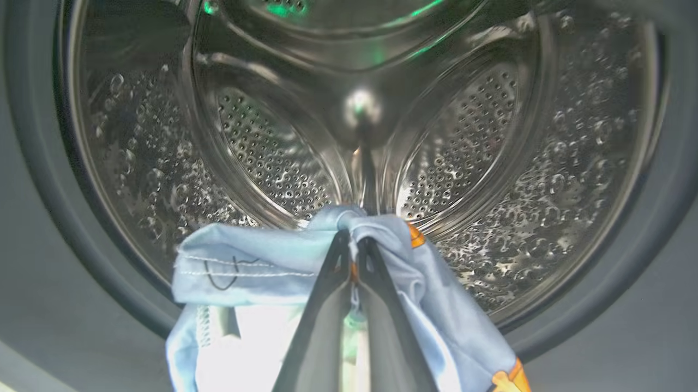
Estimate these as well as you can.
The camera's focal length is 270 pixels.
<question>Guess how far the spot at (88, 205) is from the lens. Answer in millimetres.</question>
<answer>155 mm or so.</answer>
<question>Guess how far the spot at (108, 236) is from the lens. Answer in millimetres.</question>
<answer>157 mm or so.</answer>
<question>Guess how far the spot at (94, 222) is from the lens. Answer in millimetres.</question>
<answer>154 mm or so.</answer>
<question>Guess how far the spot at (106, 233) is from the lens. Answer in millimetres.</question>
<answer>157 mm or so.</answer>
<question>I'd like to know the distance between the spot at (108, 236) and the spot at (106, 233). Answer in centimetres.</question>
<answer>Around 0.2 cm, point to point.</answer>
